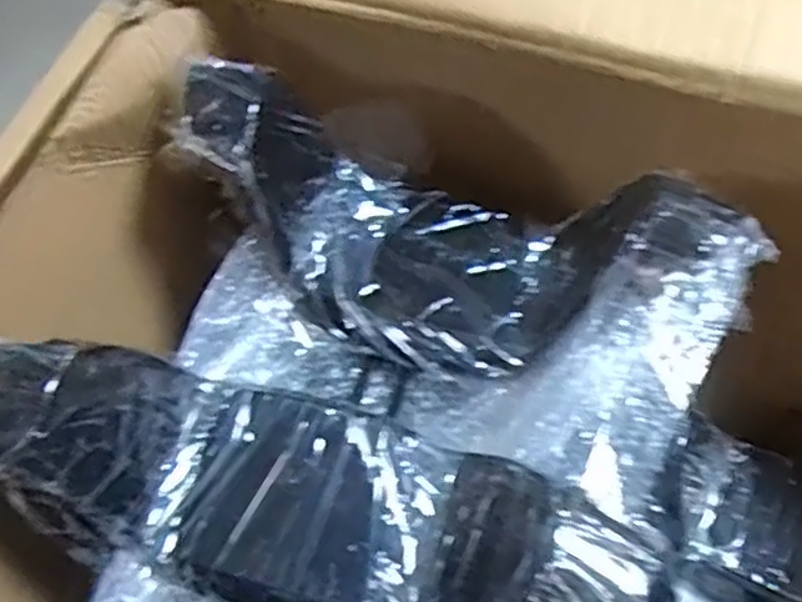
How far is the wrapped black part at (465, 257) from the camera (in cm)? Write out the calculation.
Edges: (174, 145), (745, 300)
True span ≈ 33.0 cm
Span in pixels = √((745 - 174)² + (300 - 145)²) = 592 px
Focal length ≈ 800 px
Distance from the camera = focal length × true span / span in pixels = 800 × 33.0 / 592 = 44.6 cm
